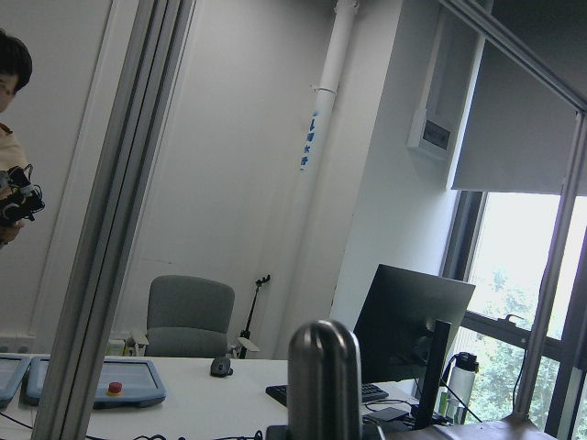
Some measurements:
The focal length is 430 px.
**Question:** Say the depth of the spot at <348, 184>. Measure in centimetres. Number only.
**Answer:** 249.9

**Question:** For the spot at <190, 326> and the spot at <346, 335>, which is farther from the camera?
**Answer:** spot at <190, 326>

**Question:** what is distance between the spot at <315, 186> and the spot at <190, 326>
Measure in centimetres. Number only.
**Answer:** 115.0

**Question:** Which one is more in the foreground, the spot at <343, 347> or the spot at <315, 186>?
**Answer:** spot at <343, 347>

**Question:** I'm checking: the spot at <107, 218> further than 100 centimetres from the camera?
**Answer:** nope

